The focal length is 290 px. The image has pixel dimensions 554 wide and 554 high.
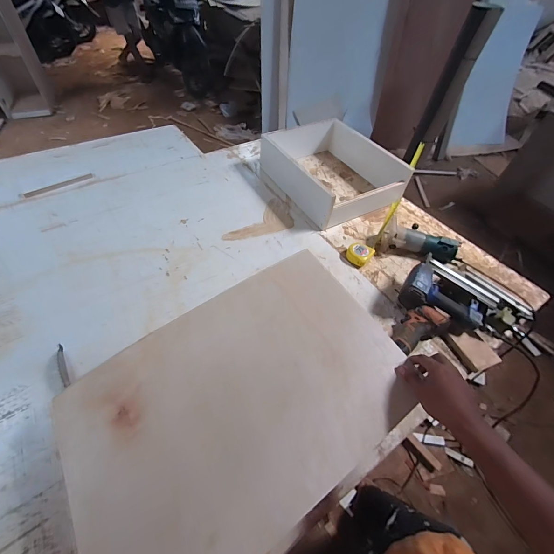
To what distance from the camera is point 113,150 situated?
1.182m

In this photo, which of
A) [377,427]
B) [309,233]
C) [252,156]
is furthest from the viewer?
[252,156]

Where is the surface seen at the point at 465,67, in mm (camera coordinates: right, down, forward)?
(1348, -1517, 2081)

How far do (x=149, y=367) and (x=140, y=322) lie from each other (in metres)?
0.243

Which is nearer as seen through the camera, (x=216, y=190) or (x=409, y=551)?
(x=409, y=551)

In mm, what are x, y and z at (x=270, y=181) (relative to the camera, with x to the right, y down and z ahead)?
(-28, -386, 1139)

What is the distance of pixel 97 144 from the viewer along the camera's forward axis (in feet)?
3.890

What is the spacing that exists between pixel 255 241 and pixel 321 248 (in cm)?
21.6

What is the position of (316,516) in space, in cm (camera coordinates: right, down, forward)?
(6.9, 42.4, 54.4)

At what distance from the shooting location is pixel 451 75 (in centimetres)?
216.5

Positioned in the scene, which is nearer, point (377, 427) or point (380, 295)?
point (377, 427)

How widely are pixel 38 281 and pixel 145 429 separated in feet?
1.898

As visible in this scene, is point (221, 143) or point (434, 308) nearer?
point (434, 308)

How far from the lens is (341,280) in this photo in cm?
88.1

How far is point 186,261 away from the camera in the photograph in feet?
2.828

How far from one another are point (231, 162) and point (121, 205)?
0.485 meters

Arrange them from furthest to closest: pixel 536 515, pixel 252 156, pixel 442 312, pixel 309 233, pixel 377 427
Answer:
1. pixel 252 156
2. pixel 309 233
3. pixel 442 312
4. pixel 377 427
5. pixel 536 515

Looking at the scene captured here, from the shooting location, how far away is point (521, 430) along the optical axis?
4.693ft

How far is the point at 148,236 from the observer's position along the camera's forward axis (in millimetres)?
893

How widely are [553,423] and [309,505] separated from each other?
1.649 m

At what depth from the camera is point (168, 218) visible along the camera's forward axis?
95.6 cm

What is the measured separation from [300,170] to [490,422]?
4.731 feet

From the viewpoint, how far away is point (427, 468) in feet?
4.219
